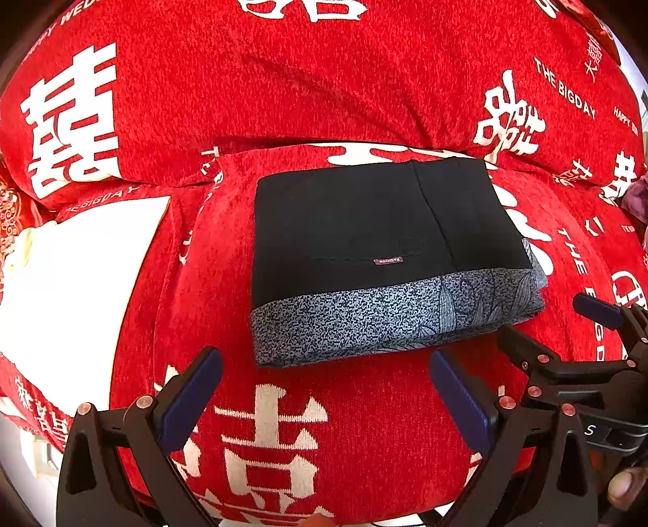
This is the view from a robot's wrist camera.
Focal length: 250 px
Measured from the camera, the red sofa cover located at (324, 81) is 275mm away.
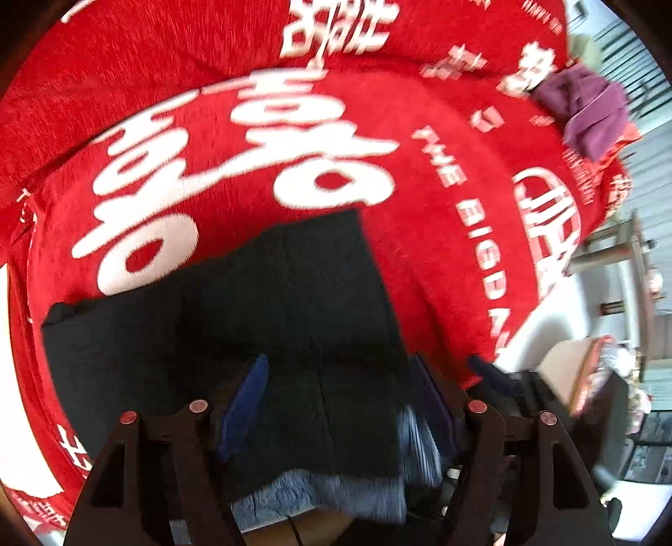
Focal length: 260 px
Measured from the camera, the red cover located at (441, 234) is 262mm away.
